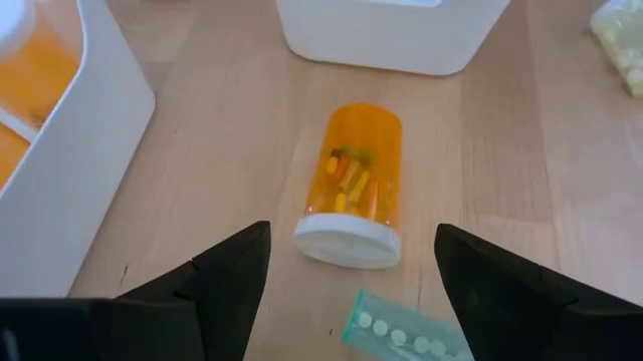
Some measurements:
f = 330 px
### Could you work out how far sideways the hand must move to line up with the orange bottle at (355,181), in mm?
Right by 3 millimetres.

### Determine the axial distance between the fingertips and the orange bottle at (355,181). Report lengths in mm.
About 40 millimetres.

### In the gripper's frame of reference, is the orange bottle at (355,181) up or down from the jaws' axis, and how much, in mm?
Up by 7 millimetres.

